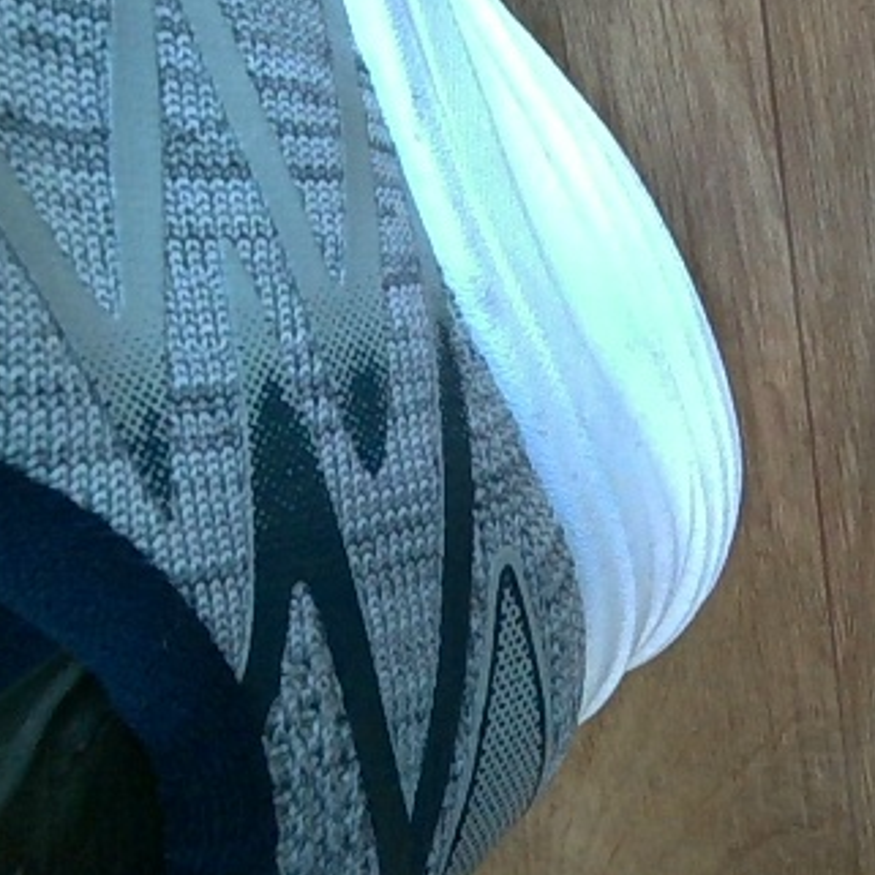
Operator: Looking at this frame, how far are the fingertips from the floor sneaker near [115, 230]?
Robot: 5.7 centimeters
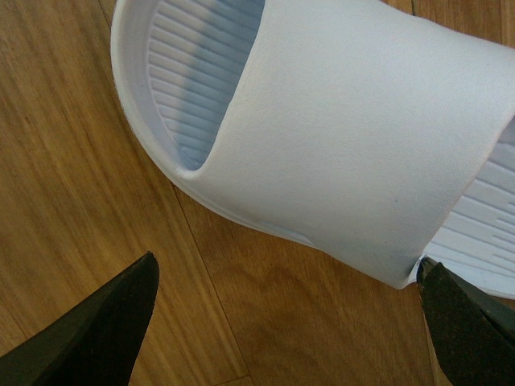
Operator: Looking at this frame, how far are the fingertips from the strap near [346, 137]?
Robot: 4.3 centimeters
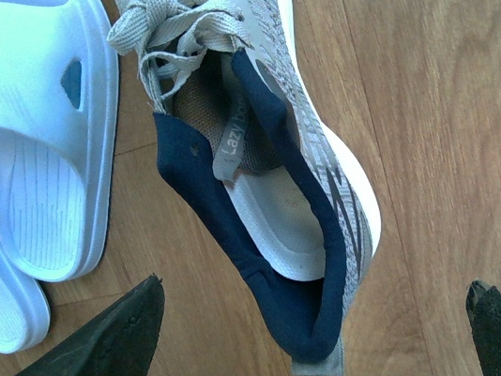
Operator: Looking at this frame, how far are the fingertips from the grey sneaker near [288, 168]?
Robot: 6.0 centimeters
